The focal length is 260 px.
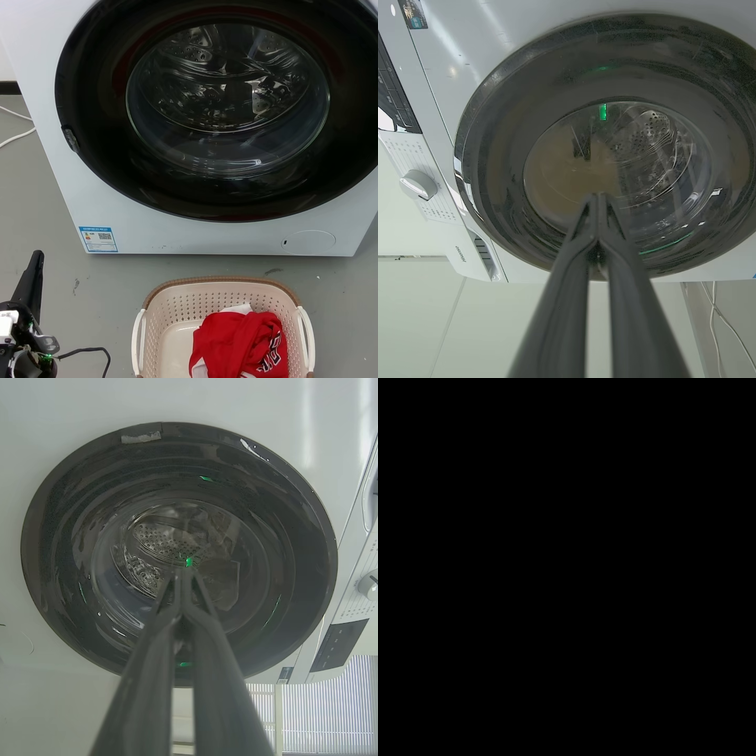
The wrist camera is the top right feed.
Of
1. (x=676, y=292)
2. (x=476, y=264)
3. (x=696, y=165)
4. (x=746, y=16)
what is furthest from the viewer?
(x=676, y=292)

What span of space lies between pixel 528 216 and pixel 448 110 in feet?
0.662

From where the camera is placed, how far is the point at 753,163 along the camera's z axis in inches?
13.09

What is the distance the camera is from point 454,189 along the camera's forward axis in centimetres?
49.2

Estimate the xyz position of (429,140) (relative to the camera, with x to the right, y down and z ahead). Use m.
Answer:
(-0.216, -0.076, 0.431)

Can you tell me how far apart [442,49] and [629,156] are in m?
0.296

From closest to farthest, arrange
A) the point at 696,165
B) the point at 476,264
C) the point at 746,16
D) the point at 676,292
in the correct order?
the point at 746,16
the point at 696,165
the point at 476,264
the point at 676,292

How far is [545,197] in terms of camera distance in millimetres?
456

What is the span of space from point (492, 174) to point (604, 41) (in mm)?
222

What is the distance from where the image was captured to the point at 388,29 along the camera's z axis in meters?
0.323

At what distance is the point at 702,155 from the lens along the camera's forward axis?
0.367 m

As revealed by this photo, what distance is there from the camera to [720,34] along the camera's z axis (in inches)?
10.33

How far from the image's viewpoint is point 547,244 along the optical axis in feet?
1.615

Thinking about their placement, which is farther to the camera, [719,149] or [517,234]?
[517,234]

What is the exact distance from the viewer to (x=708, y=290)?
1.078m

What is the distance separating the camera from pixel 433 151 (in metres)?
0.445

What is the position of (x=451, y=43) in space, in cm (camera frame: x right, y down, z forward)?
(-13.1, -16.6, 30.5)

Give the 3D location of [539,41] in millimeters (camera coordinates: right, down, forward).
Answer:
(-30, -162, 286)

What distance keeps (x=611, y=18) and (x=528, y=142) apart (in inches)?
6.80

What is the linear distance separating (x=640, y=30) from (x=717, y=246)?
15.27 inches

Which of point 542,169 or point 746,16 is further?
point 542,169

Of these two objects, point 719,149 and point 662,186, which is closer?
point 719,149

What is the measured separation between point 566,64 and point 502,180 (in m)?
0.188
